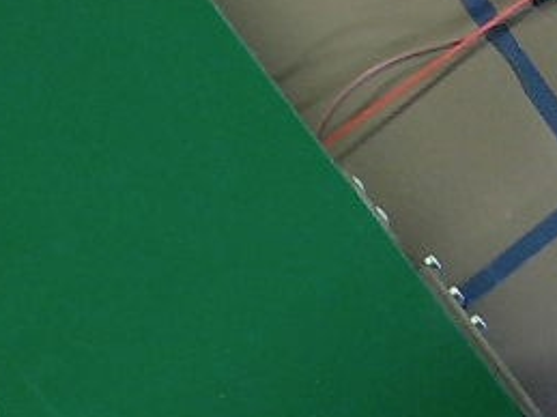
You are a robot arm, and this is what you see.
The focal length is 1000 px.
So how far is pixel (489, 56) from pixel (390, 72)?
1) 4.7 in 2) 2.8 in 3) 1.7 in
3) 1.7 in
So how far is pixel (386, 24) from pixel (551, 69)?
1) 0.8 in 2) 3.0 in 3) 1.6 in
2) 3.0 in
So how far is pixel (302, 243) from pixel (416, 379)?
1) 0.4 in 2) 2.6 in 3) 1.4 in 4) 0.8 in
2) 2.6 in
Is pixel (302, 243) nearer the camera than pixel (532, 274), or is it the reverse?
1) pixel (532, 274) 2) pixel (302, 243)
2) pixel (302, 243)
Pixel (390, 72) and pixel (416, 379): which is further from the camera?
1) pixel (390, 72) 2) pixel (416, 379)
1) pixel (390, 72)
